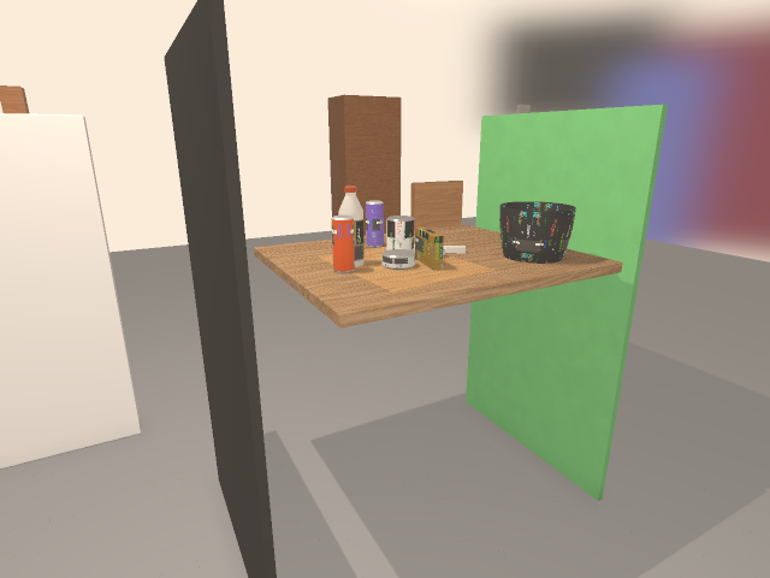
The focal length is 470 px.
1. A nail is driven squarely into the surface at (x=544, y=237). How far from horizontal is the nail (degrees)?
7°
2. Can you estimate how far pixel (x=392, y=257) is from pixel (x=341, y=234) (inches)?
6 in
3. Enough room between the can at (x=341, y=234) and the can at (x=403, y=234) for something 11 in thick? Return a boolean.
false
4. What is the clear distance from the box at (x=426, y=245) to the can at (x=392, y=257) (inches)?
1 in
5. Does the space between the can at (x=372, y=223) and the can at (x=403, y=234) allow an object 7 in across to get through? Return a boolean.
false
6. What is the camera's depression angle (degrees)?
18°
